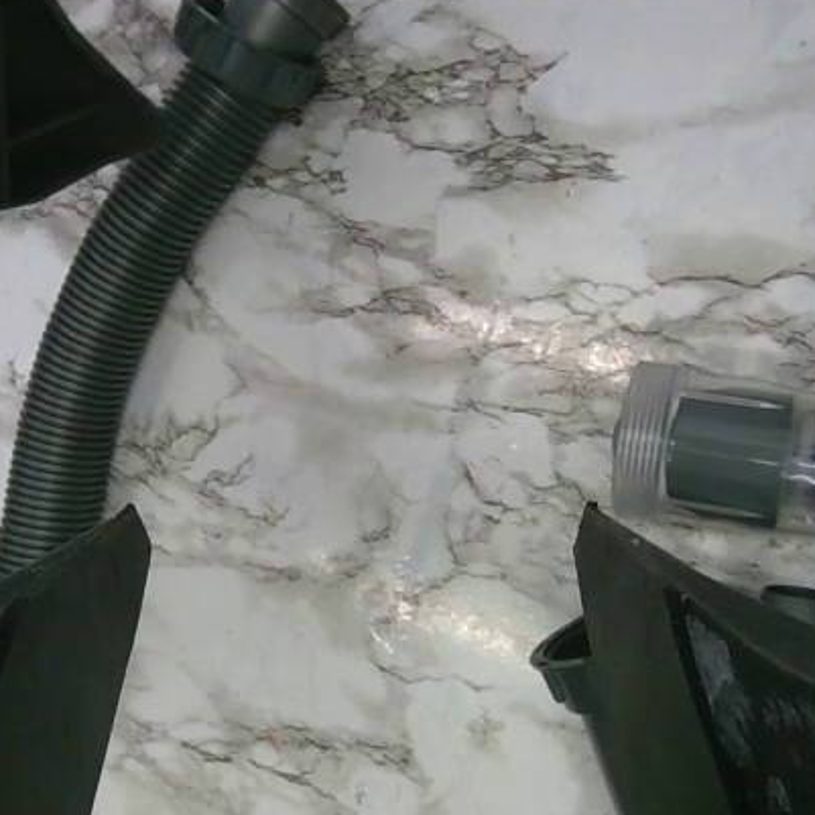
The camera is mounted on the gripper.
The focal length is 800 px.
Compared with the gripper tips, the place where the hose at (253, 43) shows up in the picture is higher.
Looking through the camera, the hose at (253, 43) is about 338 millimeters away.
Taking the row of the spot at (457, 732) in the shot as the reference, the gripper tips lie above it.
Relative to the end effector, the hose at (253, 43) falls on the left.
